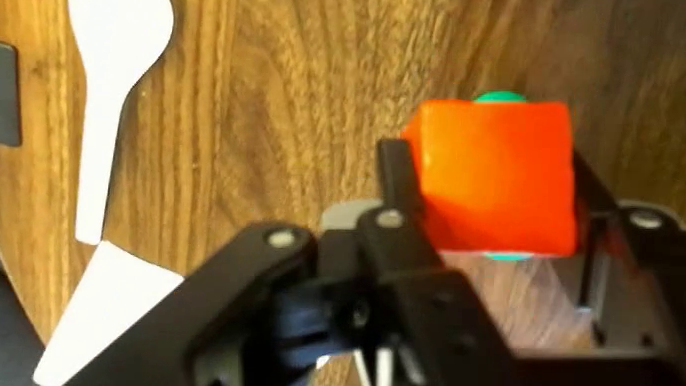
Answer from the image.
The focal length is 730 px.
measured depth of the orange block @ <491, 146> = 14cm
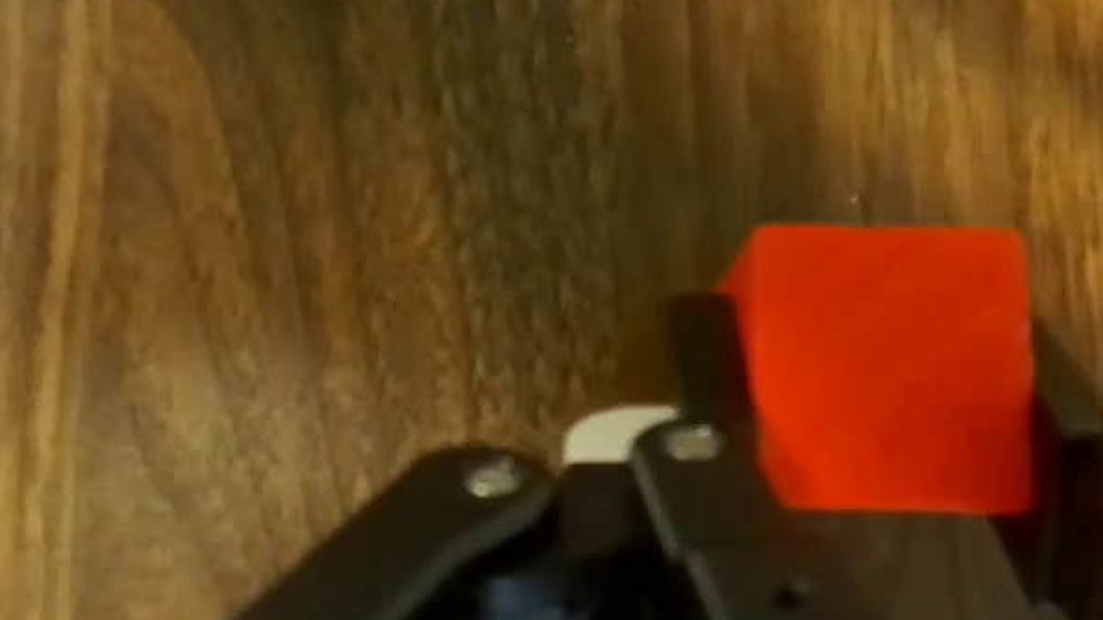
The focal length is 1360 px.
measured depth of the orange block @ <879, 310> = 14cm
